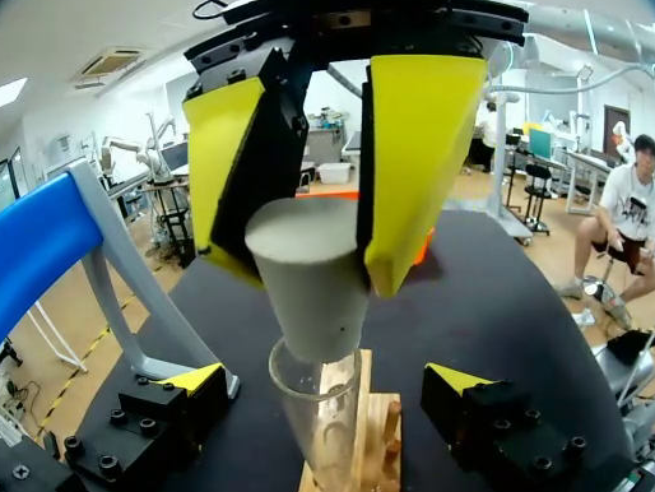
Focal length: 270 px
Say which is nearer to the lens: the spot at 402,107 or the spot at 542,230. the spot at 402,107
Which has the lower depth value, the spot at 458,238 or the spot at 440,51? the spot at 440,51
Depth check: is the spot at 94,242 in front of the spot at 171,151 from the camera's point of view? True or false? true
What is the depth value of the spot at 473,112? about 2.6 in
What's the 3D distance the spot at 171,151 to the spot at 402,107? about 92.3 in
